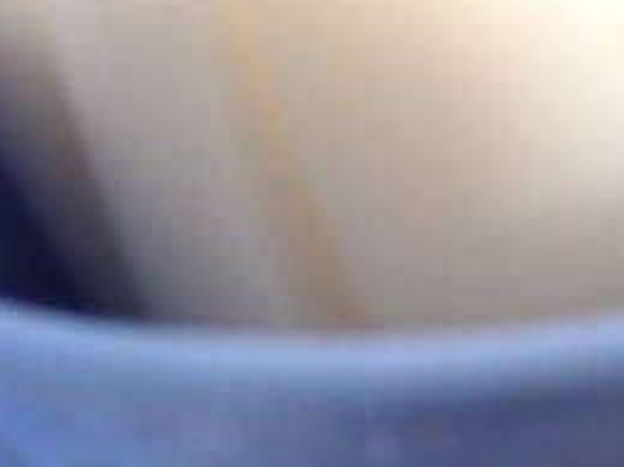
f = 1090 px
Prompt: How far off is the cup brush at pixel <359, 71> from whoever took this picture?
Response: 0.125 m

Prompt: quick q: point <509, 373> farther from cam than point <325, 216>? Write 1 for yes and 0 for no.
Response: 0

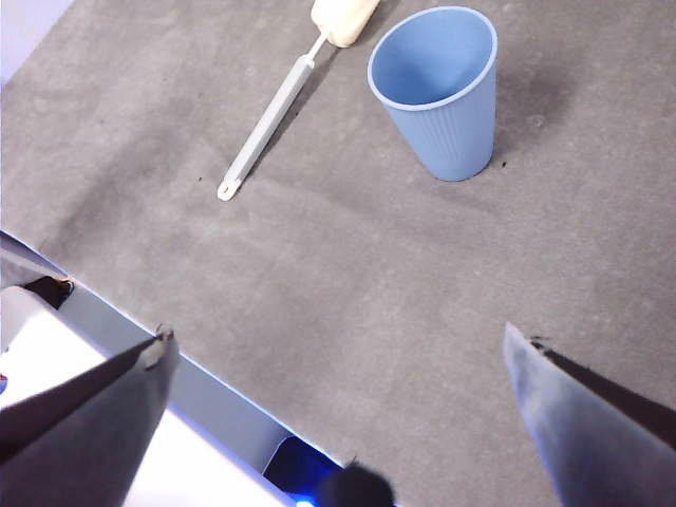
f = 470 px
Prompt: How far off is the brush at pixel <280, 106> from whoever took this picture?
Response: 0.475 m

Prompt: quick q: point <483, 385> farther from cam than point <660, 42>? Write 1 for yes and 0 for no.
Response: 0

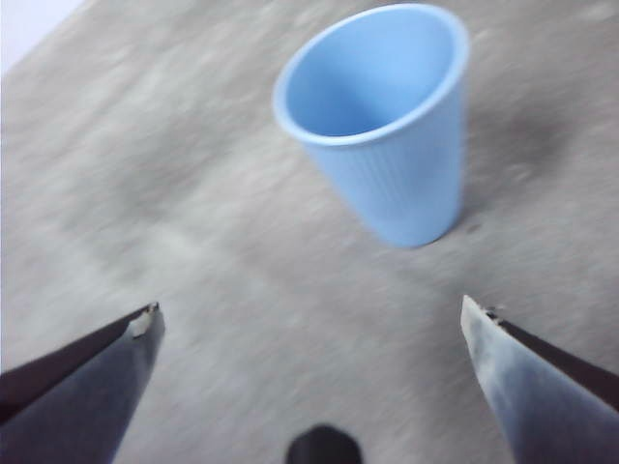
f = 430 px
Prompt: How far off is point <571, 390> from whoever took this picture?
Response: 0.088 m

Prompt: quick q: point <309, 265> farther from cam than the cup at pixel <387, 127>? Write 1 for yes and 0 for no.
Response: 1

